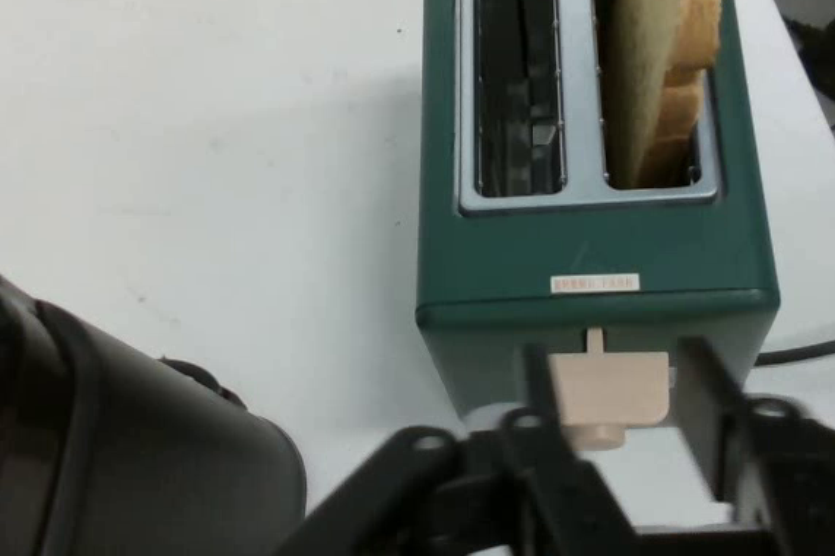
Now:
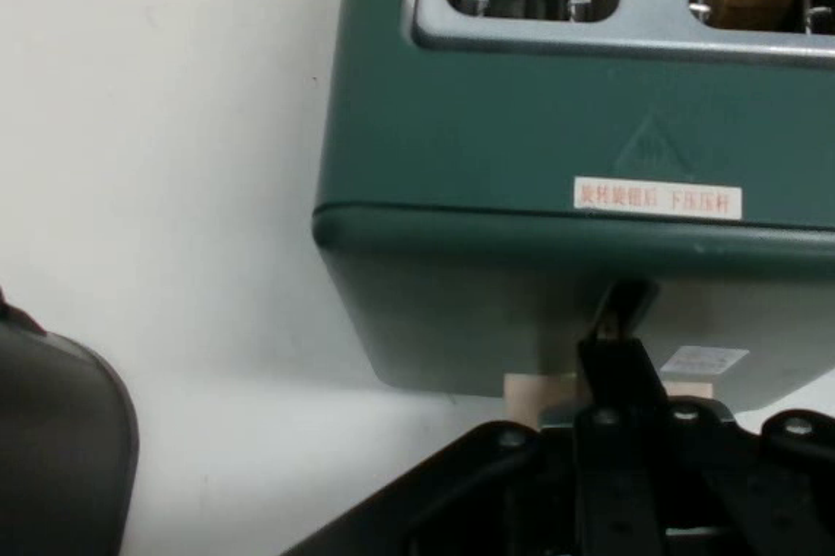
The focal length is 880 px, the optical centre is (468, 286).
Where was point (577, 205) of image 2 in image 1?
[553, 291]
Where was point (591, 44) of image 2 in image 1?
[553, 205]
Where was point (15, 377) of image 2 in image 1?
[242, 431]
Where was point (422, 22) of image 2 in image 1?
[463, 203]
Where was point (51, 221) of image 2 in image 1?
[233, 339]
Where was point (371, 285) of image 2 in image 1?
[450, 347]
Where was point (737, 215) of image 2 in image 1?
[637, 288]
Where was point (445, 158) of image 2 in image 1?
[482, 274]
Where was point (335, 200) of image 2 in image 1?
[426, 302]
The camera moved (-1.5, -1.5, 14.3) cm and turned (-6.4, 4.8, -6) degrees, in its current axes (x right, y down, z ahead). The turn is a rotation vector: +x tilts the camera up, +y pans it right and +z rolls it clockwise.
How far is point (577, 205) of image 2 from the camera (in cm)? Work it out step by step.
In image 1: (553, 291)
Lens distortion: small
Corrected for the turn = (553, 291) rotated by (6.4, -4.8, 6) degrees = (483, 198)
Shift in x = 483 − 577 = -94 px
Pixels from centre = 483 − 468 = 15 px
Depth = (focal length × move right − pixels from centre × move ahead) ÷ shift = (880 × (-1.5) − 15 × 14.3) ÷ (-94) = (-1320 − 214.5) ÷ (-94) = -1534.5 ÷ (-94) = 16.3 cm
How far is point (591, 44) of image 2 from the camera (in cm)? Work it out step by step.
In image 1: (553, 205)
Lens distortion: small
Corrected for the turn = (553, 205) rotated by (6.4, -4.8, 6) degrees = (493, 111)
Shift in x = 493 − 591 = -98 px
Pixels from centre = 493 − 468 = 25 px
Depth = (focal length × move right − pixels from centre × move ahead) ÷ shift = (880 × (-1.5) − 25 × 14.3) ÷ (-98) = (-1320 − 357.5) ÷ (-98) = -1677.5 ÷ (-98) = 17.1 cm
